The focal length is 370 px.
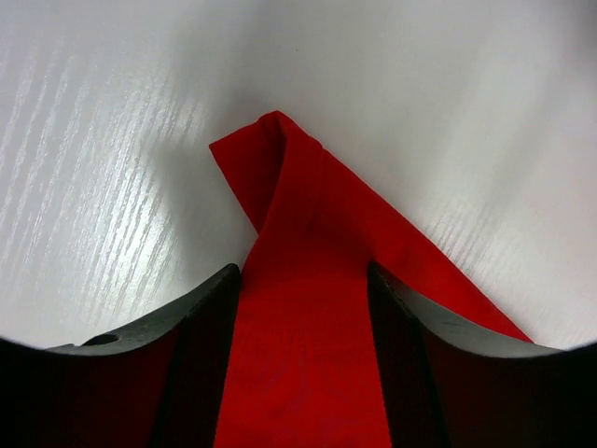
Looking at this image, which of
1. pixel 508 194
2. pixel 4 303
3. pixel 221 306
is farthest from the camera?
pixel 508 194

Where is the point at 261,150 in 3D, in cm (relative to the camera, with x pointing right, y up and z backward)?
(-1.5, 2.7, -13.2)

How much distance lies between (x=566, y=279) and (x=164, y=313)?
0.205 m

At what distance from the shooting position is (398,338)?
98 mm

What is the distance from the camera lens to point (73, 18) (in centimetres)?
11.6

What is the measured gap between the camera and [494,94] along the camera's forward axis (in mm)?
155

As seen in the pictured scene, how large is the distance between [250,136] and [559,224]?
160 mm

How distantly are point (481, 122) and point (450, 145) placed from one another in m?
0.017

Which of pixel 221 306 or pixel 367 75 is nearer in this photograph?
pixel 221 306

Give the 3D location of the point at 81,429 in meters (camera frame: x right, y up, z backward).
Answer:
(-0.031, -0.029, -0.051)

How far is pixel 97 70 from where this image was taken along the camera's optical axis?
12.2cm

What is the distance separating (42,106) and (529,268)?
224mm

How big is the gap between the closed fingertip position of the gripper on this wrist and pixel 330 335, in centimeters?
3.2

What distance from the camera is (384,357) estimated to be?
0.116m

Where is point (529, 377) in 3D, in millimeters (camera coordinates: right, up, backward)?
(28, -19, -45)

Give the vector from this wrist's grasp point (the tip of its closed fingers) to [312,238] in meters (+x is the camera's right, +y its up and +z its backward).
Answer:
(0.005, 0.014, 0.008)

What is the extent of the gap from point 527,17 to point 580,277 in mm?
138

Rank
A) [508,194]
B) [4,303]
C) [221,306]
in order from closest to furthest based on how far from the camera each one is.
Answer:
[221,306] → [4,303] → [508,194]

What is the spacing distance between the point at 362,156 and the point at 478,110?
0.055 m

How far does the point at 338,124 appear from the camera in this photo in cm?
14.4

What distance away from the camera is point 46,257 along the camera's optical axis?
13.6 centimetres

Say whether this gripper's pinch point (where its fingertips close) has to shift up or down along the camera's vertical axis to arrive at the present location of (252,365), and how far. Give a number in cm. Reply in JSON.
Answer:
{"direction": "down", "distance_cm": 4.1}

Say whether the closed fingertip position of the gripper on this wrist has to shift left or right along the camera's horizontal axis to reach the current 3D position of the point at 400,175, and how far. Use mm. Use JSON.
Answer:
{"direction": "right", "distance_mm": 43}

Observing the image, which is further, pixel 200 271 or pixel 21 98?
pixel 200 271

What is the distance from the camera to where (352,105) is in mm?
143

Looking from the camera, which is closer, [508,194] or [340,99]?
[340,99]

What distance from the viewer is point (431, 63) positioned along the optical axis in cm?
14.5
